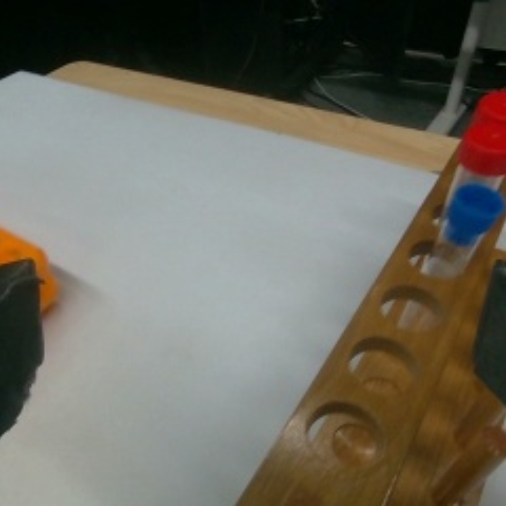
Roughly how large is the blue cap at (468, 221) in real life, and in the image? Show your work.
Actual size ~ 2.2 cm
Edges: (458, 243), (486, 186)
Size in pixels = sqrt((486 - 458)**2 + (243 - 186)**2) = 64 px
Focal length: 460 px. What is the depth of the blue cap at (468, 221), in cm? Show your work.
Distance = focal length * actual size / size in pixels = 460 * 2.2 / 64 = 15.8 cm
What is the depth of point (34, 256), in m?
0.27
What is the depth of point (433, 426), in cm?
21.0
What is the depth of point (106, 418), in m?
0.24
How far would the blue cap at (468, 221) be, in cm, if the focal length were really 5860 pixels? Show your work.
Distance = focal length * actual size / size in pixels = 5860 * 2.2 / 64 = 201.4 cm
